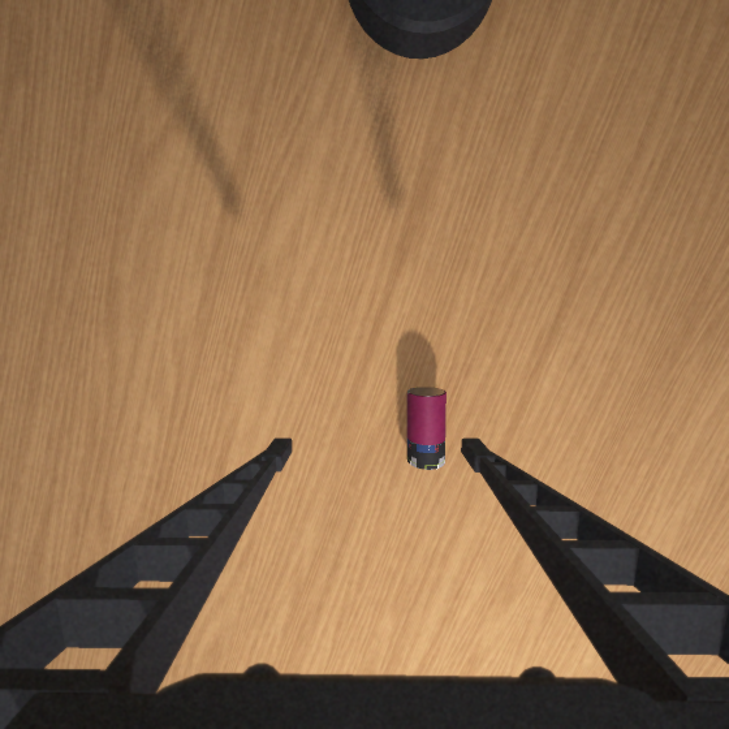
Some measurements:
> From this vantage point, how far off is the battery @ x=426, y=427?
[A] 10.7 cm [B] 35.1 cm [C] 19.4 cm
[C]
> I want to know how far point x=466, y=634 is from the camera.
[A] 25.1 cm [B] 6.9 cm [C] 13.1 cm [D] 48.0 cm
[A]
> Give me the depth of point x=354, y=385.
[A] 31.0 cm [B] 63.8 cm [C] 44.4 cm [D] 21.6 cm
[D]
